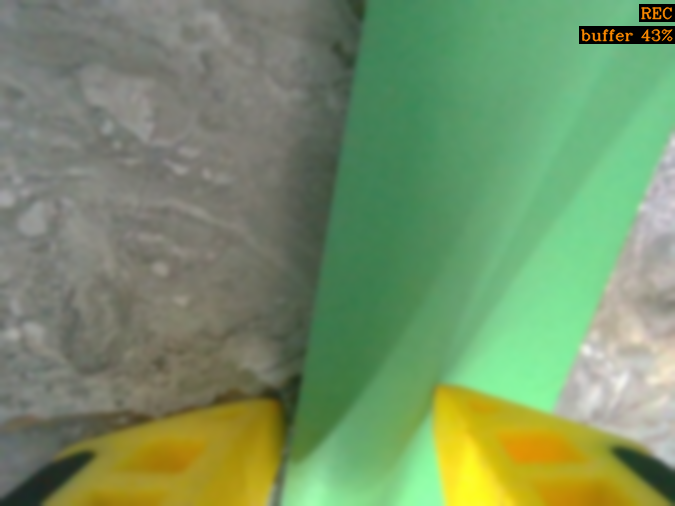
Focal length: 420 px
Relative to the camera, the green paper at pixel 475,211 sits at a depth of 8 centimeters.
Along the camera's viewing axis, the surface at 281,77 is 6 centimeters out.
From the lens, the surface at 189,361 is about 8 centimeters away.
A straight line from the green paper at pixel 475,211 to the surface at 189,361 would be 6 centimeters long.
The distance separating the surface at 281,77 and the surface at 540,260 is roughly 7 centimeters.
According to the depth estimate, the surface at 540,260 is 10 centimeters from the camera.
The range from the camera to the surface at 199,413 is 8 centimeters.
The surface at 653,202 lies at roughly 11 centimeters from the camera.
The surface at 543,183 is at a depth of 9 centimeters.
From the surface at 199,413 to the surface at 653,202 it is 12 centimeters.
